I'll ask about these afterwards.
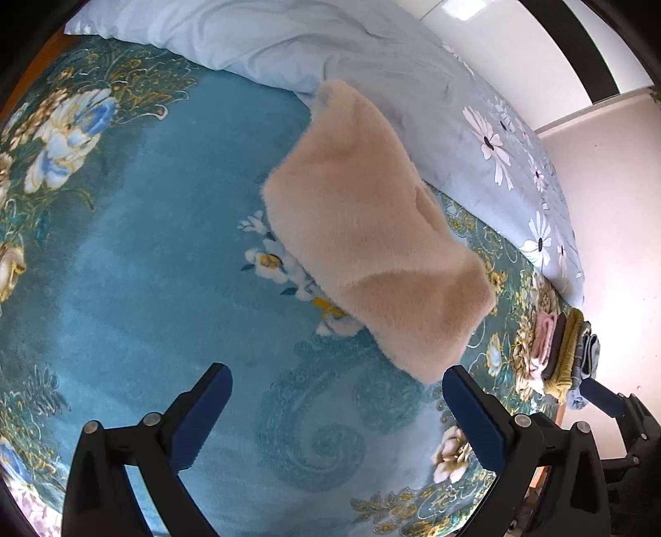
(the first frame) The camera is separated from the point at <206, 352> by 15.7 cm.
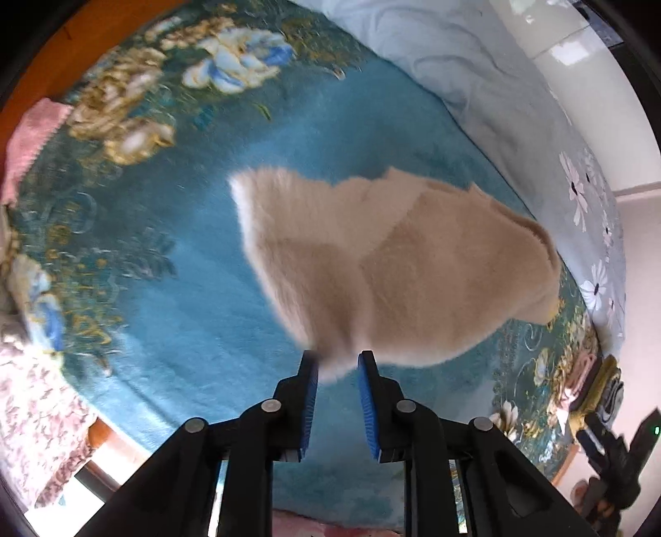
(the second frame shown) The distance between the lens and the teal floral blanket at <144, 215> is 16.9 cm.
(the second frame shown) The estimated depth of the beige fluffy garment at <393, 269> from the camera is 18.7 cm.
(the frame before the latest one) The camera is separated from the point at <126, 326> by 13.7 cm.
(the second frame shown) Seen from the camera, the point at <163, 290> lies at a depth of 17.3 cm.
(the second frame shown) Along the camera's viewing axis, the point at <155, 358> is 16.9 cm out.
